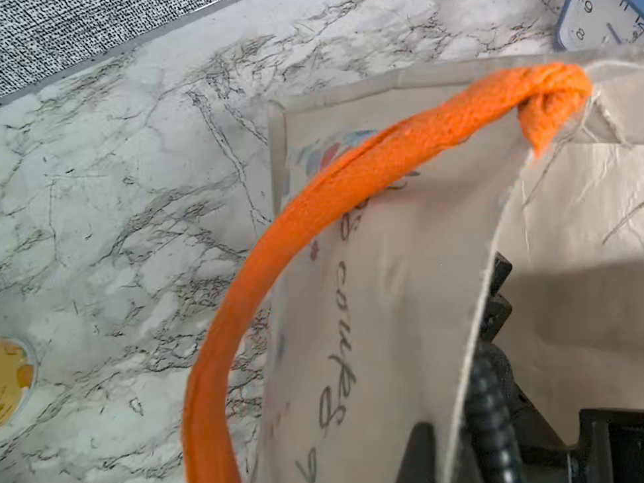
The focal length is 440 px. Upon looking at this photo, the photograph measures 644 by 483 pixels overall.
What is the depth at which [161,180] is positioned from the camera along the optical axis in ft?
1.549

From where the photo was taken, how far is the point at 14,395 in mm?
434

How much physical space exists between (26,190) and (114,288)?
0.468ft

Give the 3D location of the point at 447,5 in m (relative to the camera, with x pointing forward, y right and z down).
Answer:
(0.445, 0.134, -0.240)

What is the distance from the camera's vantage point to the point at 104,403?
429 mm

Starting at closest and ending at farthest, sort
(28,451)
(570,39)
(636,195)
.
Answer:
(636,195)
(570,39)
(28,451)

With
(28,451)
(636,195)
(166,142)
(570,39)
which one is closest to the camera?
(636,195)

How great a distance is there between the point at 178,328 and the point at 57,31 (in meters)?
0.338

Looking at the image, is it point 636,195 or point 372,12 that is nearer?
point 636,195

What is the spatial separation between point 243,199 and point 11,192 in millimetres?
229

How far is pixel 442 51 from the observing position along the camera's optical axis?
432 millimetres

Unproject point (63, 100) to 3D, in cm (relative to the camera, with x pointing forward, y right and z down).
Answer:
(52.9, -25.8, -14.1)

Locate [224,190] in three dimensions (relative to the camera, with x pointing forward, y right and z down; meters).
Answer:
(0.452, -0.087, -0.047)

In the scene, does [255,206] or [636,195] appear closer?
[636,195]

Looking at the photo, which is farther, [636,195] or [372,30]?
[372,30]

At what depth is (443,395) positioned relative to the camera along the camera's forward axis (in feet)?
0.291

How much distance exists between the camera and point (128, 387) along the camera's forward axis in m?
0.426

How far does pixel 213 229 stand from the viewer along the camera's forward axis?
44.4 centimetres

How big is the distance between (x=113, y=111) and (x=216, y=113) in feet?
0.355

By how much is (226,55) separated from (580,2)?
36.1 cm

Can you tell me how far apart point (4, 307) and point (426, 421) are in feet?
1.575

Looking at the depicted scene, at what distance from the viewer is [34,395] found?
0.446 m

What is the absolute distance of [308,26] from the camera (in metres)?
0.481
